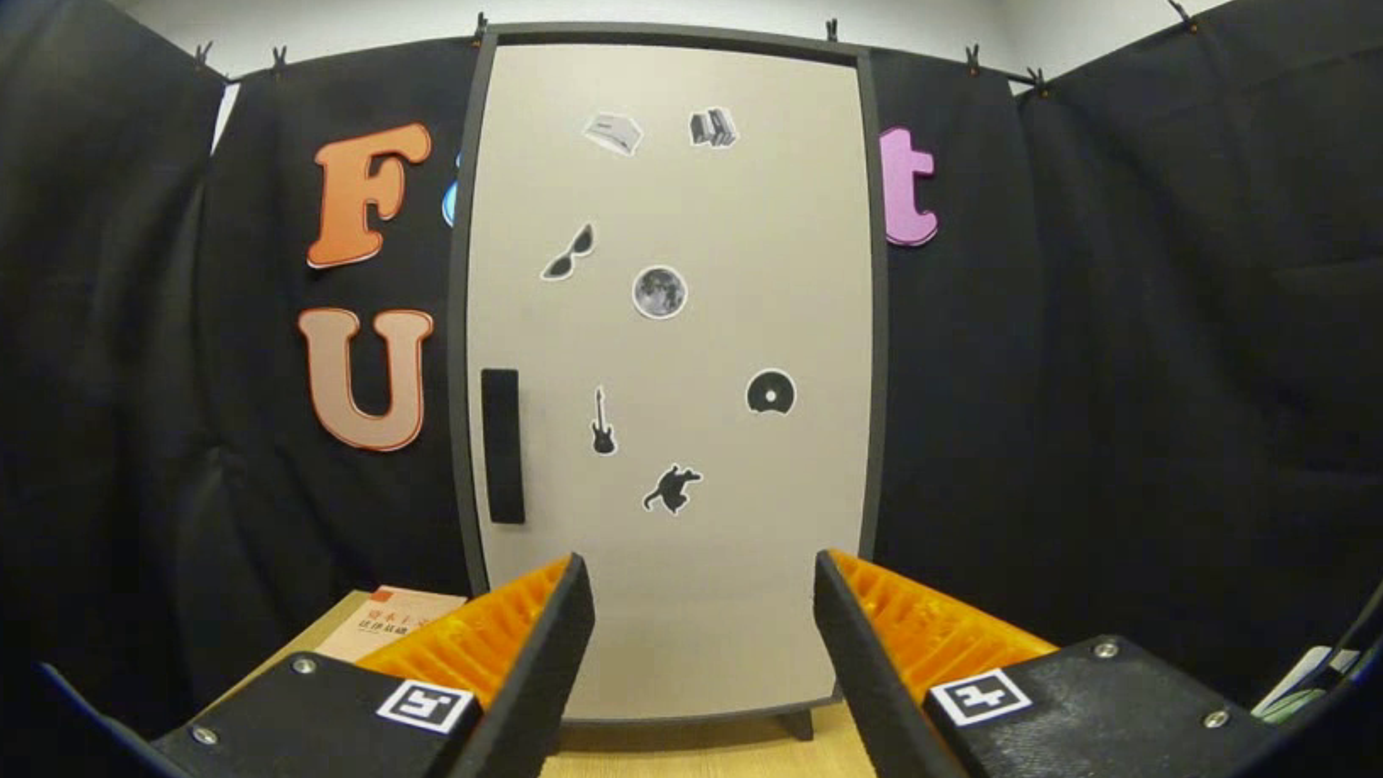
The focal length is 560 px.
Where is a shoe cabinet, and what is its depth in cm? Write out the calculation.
Pixel: (765, 205)
Edge pixels: (459, 372), (883, 383)
Span in the image = √((883 − 459)² + (383 − 372)²) = 424 px
Actual span ≈ 38.7 cm
Distance = focal length × actual span / span in the image = 560 × 38.7 / 424 = 51.1 cm
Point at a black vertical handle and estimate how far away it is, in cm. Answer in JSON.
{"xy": [504, 446], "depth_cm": 44.4}
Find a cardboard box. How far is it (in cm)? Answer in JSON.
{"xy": [392, 619], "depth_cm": 59.7}
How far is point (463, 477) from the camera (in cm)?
44.7
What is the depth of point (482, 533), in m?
0.451
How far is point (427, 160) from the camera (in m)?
0.972
